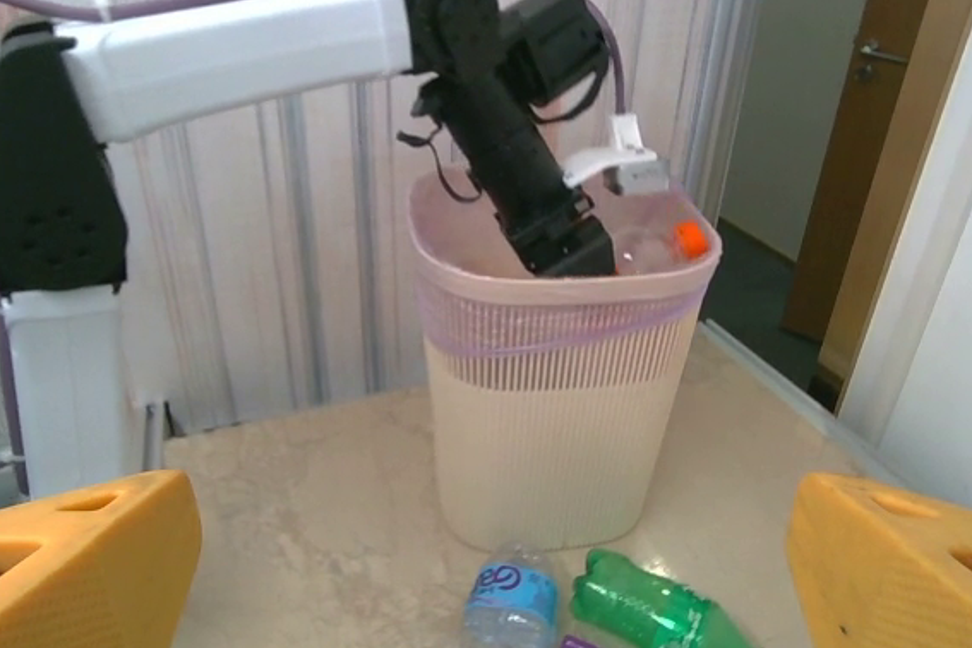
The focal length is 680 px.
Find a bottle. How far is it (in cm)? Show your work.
Position in the image: (510, 636)
Endpoints: (465, 607), (556, 611)
Size in pixels = √((556 - 465)² + (611 - 607)²) = 91 px
True size ≈ 7.1 cm
Depth = focal length · true size / size in pixels = 680 · 7.1 / 91 = 53.1 cm
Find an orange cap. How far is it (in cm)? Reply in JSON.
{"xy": [688, 239], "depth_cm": 53.0}
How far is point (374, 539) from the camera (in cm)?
63.2
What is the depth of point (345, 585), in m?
0.587
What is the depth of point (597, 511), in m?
0.592
